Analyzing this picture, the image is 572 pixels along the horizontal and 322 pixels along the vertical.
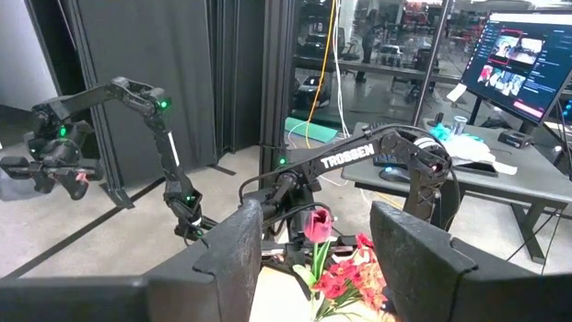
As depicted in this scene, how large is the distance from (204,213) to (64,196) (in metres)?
1.097

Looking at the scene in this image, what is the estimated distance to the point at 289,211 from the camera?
0.548m

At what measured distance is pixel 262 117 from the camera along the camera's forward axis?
0.599 m

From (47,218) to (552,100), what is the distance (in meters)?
2.737

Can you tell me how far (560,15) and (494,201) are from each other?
2.211 metres

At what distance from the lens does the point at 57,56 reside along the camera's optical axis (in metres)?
2.048

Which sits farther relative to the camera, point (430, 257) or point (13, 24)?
point (13, 24)

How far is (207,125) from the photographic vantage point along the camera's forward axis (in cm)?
261.1

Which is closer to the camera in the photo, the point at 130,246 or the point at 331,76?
the point at 130,246

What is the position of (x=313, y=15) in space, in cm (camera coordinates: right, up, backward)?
(29.5, 154.4, -313.1)

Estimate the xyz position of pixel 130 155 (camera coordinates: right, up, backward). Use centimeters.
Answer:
(-116.8, 4.5, -226.0)

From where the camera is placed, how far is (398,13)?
309.5cm

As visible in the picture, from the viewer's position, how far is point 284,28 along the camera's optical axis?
517 millimetres

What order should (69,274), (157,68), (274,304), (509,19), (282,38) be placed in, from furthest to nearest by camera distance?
(157,68) > (69,274) > (509,19) > (274,304) > (282,38)

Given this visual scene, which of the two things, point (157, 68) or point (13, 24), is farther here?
point (13, 24)

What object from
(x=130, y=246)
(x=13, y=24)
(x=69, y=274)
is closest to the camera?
(x=69, y=274)

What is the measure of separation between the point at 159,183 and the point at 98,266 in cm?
89.2

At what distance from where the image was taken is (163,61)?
2.131 meters

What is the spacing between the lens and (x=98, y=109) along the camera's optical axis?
198.8 centimetres

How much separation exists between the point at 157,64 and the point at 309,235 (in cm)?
203.5

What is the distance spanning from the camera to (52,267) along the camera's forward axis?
168.7cm

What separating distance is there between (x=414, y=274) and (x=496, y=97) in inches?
49.53

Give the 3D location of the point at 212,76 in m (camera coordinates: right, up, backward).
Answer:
(-0.623, 0.716, -2.542)
